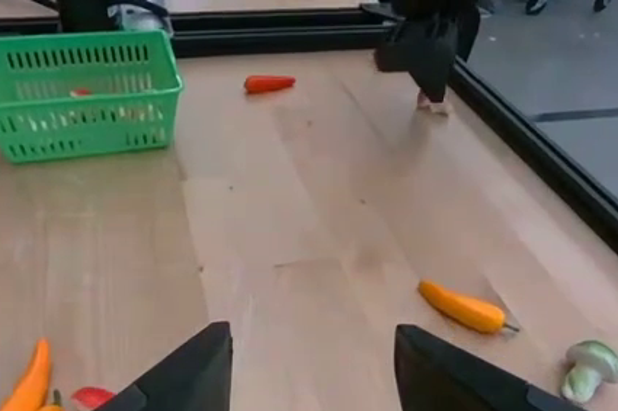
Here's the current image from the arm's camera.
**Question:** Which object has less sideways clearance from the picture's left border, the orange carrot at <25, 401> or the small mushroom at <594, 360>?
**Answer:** the orange carrot

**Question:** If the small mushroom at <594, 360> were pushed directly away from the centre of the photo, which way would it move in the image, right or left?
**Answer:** right

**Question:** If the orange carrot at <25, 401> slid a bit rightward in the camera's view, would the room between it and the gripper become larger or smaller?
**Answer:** smaller

